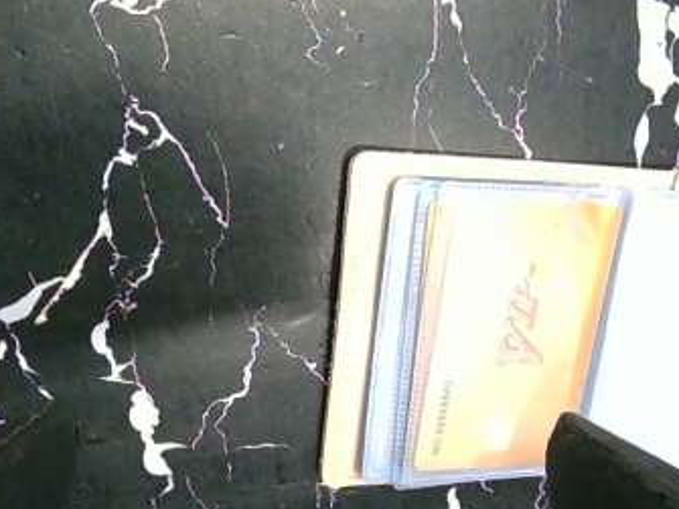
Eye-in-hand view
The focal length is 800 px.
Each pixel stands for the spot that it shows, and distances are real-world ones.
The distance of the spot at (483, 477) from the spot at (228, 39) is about 15.3 centimetres.
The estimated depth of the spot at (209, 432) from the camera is 23.6 centimetres.
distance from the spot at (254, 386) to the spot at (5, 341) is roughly 7.1 centimetres
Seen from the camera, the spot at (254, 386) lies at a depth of 23.5 centimetres.
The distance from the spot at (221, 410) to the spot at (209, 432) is 0.8 centimetres.
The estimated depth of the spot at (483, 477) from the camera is 25.1 centimetres.
